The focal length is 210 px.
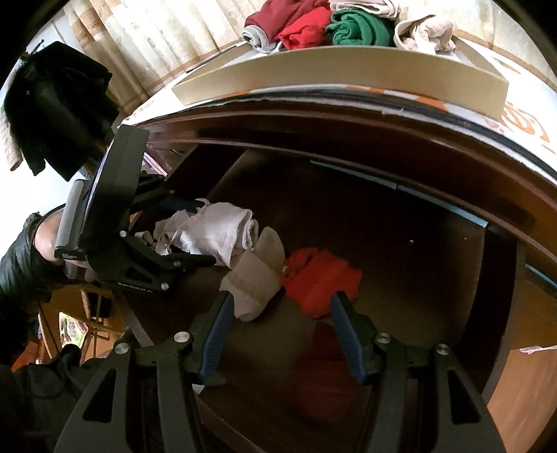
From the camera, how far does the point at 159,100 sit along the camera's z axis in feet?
1.006

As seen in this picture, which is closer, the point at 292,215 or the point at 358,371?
the point at 358,371

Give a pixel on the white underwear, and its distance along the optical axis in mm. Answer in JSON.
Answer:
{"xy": [215, 233], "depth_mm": 212}

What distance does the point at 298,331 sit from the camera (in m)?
0.185

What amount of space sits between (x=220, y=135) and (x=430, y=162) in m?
0.193

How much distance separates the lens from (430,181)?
107 millimetres

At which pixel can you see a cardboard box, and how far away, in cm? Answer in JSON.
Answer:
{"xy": [341, 73], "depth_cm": 10.0}

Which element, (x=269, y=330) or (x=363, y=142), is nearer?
(x=363, y=142)

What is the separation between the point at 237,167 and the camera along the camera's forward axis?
0.335m

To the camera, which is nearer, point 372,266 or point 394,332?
point 394,332

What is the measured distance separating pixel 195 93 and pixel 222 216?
0.138 m

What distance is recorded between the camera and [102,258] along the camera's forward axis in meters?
0.126

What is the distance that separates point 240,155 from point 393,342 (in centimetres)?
35.6

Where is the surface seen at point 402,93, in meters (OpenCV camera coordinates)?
(0.062, -0.075, 0.077)

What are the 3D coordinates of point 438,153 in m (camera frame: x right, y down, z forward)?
(0.082, -0.045, 0.083)

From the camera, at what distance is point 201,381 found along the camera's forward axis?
0.198 feet

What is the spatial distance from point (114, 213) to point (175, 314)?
172 mm

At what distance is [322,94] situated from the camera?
0.106 metres

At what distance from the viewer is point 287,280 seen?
199 mm
